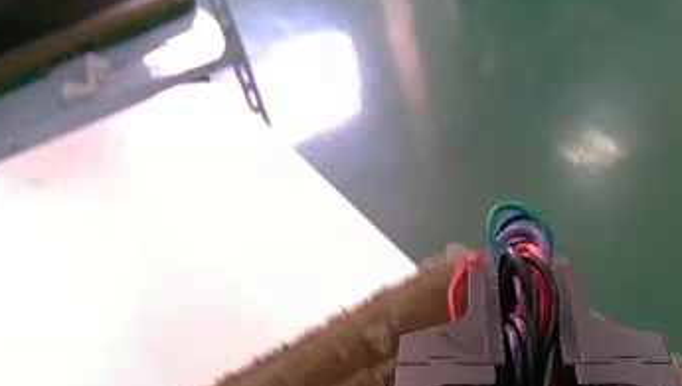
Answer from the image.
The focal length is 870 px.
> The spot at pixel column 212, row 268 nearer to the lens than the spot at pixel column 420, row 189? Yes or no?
Yes.
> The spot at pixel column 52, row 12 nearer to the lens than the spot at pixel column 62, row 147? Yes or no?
No.
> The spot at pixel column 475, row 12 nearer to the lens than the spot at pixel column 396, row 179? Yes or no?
No.
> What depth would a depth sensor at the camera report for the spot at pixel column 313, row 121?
2.17 metres.
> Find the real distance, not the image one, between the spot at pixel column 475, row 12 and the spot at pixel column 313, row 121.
0.62 metres.
